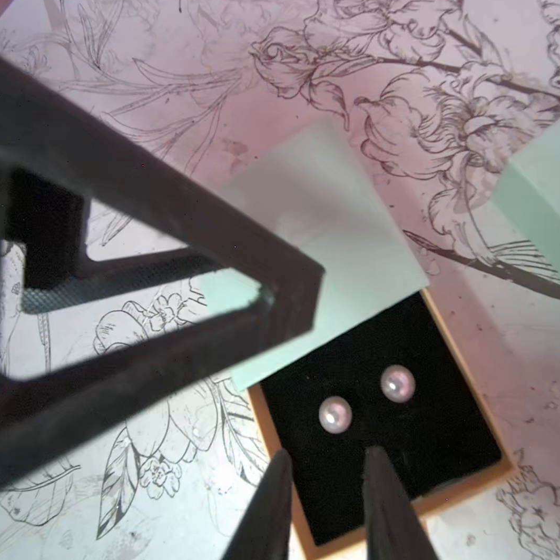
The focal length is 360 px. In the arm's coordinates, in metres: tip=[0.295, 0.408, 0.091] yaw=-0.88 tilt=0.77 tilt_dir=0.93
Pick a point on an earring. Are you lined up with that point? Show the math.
Earring: at (396, 376)
Going straight down, the gripper lands at: (361, 437)
Gap right in the picture: about 0.016 m
Gap up in the picture: about 0.023 m
Picture right, in the arm's axes = (cos(yaw), sin(yaw)) = (cos(-0.88), sin(-0.88)) = (0.637, -0.771)
Picture up, in the arm's axes = (-sin(yaw), cos(yaw)) = (0.771, 0.637)
Move = gap right * picture right + gap up * picture up = 0.016 * (0.637, -0.771) + 0.023 * (0.771, 0.637) = (0.028, 0.002) m
New position = tip + move = (0.295, 0.408) + (0.028, 0.002) = (0.323, 0.410) m
Distance to move = sqrt(0.028^2 + 0.002^2) = 0.028 m
Lined up (within 0.02 m)? 0.028 >= 0.02, so no
